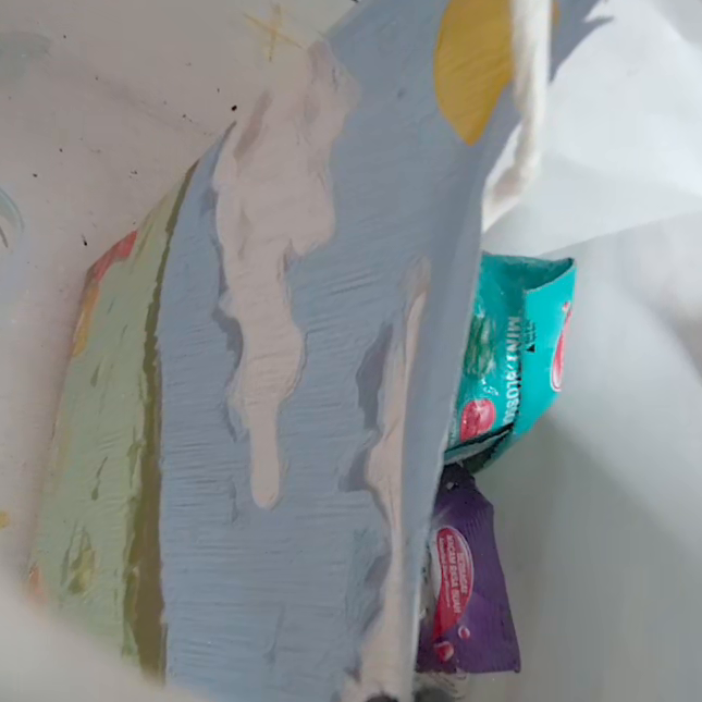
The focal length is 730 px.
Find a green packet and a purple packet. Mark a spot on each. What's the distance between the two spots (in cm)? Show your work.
Green packet: pixel (526, 288), depth ≈ 23.2 cm
Purple packet: pixel (468, 625), depth ≈ 21.9 cm
Offset in the image plane ≈ 9.6 cm
Depth offset = 23.2 - 21.9 = 1.3 cm
Straight-line distance = √(offset in the image plane² + depth offset²) = √(9.6² + 1.3²) = 9.7 cm
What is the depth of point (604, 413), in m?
0.25
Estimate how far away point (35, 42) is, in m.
0.33
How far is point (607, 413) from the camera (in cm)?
25.0
